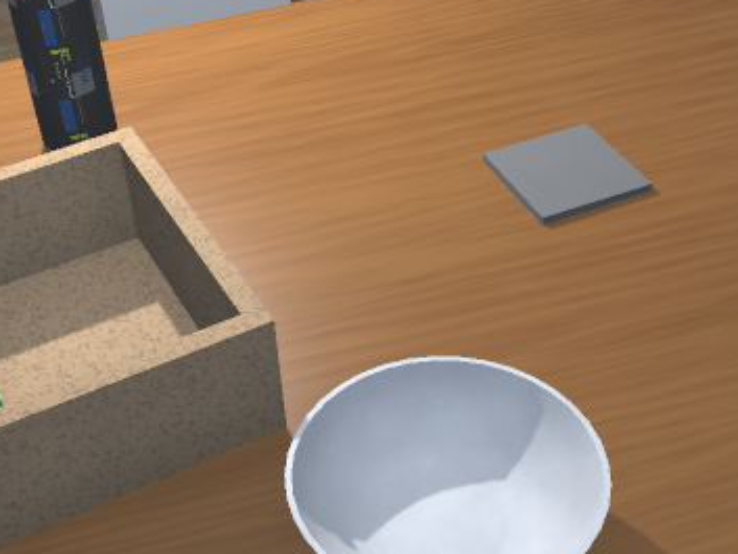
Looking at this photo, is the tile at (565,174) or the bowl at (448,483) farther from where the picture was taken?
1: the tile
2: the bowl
1
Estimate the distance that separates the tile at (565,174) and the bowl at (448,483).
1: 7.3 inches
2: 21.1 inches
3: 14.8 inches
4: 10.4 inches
4
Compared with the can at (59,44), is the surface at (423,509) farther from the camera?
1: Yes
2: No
2
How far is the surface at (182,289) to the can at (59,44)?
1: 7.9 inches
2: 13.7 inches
1
